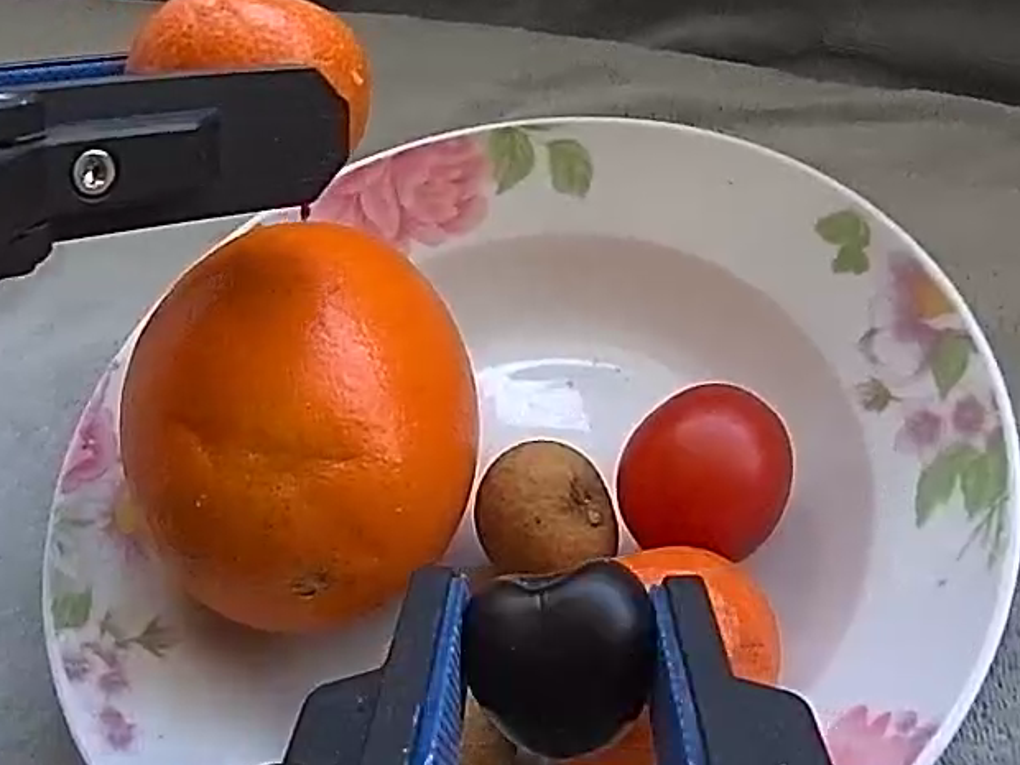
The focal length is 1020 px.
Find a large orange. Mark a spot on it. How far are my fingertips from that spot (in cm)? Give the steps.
Where the fingertips would meet: at (551, 625), depth ≈ 12.9 cm
Large orange: at (295, 410), depth ≈ 14.6 cm
Ahead = object depth - fingertip depth = 14.6 - 12.9 = 1.7 cm
Right of the fingertips ≈ -3.8 cm
Down from the fingertips ≈ -2.7 cm
Distance = √(ahead² + right² + down²) = √(1.7² + (-3.8)² + (-2.7)²) = 5.0 cm
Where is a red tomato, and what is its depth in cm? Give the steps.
Position in the image: (706, 469)
Edges: (621, 456), (791, 481)
Apparent size = √((791 - 621)² + (481 - 456)²) = 172 px
Physical size ≈ 2.9 cm
Depth = focal length × physical size / apparent size = 1020 × 2.9 / 172 = 17.2 cm
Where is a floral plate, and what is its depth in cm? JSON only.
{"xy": [616, 262], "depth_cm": 21.9}
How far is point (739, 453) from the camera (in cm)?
16.5
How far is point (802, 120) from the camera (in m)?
0.258
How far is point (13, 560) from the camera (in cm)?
21.0
